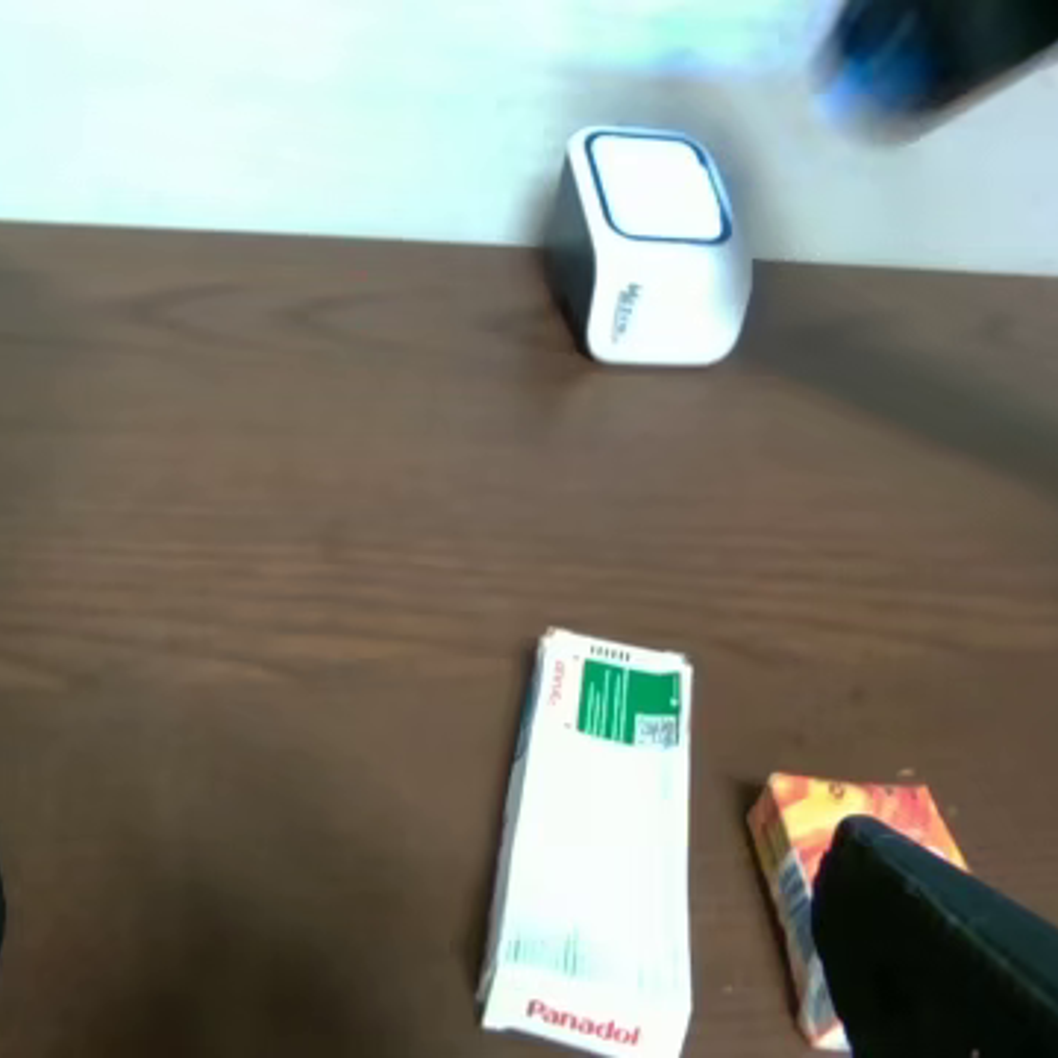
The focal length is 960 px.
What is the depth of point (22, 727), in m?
0.31
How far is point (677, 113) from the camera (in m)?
0.57
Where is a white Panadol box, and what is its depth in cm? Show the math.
Location: (589, 938)
Edge pixels: (503, 831), (686, 857)
Apparent size = sqrt((686 - 503)**2 + (857 - 831)**2) = 185 px
Actual size ~ 5.4 cm
Distance from the camera = focal length * actual size / apparent size = 960 * 5.4 / 185 = 28.0 cm
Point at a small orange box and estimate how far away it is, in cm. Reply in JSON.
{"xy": [803, 806], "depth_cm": 28.8}
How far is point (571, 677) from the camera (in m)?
0.32
